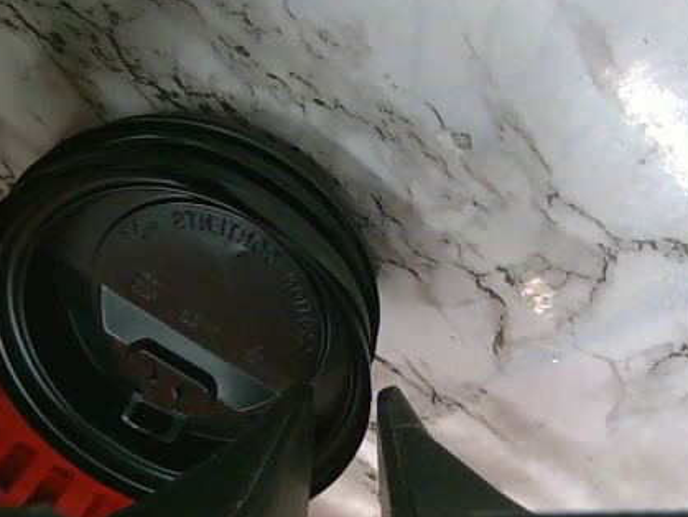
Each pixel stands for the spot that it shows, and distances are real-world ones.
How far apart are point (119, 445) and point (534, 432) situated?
0.118 m

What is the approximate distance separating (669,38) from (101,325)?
139 mm

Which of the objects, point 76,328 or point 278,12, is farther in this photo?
point 76,328

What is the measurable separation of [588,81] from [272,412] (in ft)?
0.297

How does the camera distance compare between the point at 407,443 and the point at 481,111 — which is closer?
the point at 407,443

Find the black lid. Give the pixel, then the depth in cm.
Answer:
(172, 293), 14.9 cm

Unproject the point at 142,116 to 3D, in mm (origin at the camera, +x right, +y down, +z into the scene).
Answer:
(-44, -31, 147)

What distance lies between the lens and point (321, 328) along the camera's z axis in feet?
0.464

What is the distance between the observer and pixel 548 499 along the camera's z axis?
204 mm

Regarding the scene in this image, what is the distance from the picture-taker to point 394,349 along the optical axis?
0.183 metres

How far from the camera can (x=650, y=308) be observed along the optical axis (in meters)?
0.155

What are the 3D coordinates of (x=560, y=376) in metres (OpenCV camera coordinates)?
(0.060, 0.033, 0.174)

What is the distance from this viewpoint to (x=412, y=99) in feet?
0.465

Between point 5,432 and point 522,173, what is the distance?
0.621 feet

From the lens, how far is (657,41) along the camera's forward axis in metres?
0.123

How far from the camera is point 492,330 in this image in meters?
0.171

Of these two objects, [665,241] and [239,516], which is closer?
[239,516]

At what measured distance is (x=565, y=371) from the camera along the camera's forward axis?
0.567 ft
